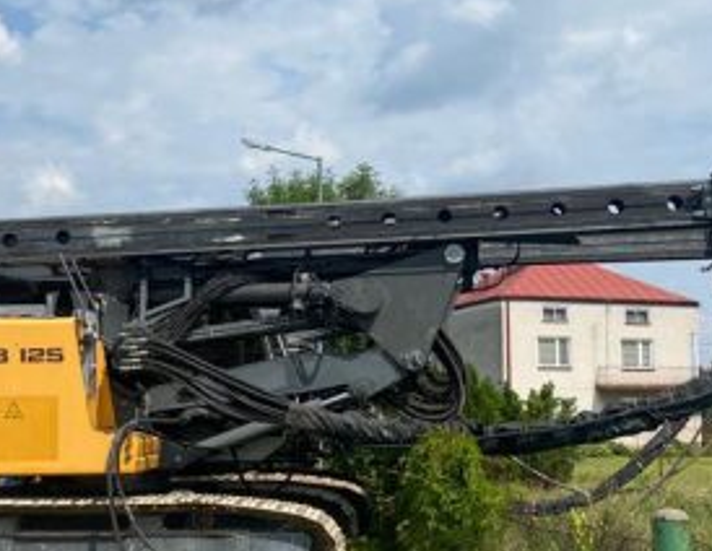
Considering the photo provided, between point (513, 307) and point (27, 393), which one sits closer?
point (27, 393)

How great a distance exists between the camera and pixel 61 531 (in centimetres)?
1203

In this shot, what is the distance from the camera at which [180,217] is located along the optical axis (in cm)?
1193

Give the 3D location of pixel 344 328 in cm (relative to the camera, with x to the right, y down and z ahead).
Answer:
(-10, 44, 1202)

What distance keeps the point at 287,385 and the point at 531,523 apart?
2.96m

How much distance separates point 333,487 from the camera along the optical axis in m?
13.6

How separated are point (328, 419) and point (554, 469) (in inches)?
422

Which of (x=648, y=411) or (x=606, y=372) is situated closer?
(x=648, y=411)

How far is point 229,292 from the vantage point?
12115 millimetres

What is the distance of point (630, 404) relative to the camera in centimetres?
1137

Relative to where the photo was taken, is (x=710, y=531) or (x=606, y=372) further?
(x=606, y=372)

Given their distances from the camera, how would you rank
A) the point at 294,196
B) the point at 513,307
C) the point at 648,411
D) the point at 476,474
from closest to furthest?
the point at 476,474
the point at 648,411
the point at 294,196
the point at 513,307

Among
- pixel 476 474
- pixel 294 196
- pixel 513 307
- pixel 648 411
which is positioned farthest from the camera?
pixel 513 307

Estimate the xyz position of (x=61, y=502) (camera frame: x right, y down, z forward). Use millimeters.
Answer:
(-2395, 1848, 11704)

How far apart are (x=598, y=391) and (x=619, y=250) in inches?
2166

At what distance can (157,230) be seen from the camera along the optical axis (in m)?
12.0

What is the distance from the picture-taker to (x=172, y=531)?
11949mm

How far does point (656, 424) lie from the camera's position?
1136 centimetres

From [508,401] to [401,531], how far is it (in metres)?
15.2

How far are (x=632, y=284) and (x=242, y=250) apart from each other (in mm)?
58120

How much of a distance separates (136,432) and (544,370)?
5253 centimetres

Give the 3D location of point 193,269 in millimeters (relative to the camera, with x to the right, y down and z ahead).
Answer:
(-1369, -53, 12194)

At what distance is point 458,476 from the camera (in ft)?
26.5
